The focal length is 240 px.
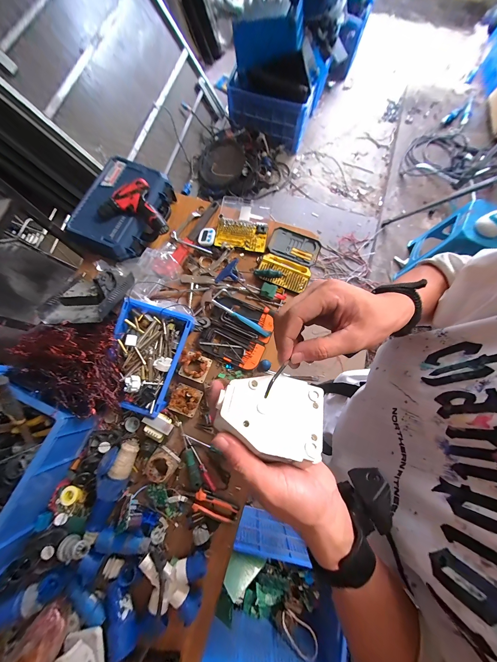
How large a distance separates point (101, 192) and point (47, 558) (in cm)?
108.9

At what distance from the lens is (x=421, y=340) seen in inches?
12.22

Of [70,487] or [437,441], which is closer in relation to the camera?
[437,441]

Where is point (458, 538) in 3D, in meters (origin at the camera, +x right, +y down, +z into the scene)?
(0.174, 0.173, 0.196)

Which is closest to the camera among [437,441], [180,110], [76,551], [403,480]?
[437,441]

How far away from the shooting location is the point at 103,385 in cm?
65.7

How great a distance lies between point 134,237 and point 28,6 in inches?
51.14

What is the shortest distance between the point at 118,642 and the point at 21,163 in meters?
2.170

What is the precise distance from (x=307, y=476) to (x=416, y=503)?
0.145m

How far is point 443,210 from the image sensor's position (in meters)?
1.797

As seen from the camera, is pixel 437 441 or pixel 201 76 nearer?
pixel 437 441

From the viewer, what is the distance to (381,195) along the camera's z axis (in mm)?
1987

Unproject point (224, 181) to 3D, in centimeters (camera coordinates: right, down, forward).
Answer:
(-19.0, -117.8, 185.8)

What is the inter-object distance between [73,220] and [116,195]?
17.2 cm

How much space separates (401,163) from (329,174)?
614 millimetres

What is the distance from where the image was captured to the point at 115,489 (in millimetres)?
640

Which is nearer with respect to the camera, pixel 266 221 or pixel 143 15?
pixel 266 221

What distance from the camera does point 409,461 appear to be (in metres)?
0.273

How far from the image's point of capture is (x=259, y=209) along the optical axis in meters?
0.942

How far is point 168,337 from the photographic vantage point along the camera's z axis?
71.1 cm

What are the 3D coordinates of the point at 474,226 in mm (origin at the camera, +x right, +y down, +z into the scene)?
(1212, -561, 1263)

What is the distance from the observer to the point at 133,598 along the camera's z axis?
2.018 ft

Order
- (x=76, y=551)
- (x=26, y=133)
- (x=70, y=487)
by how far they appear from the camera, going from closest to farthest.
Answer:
1. (x=76, y=551)
2. (x=70, y=487)
3. (x=26, y=133)
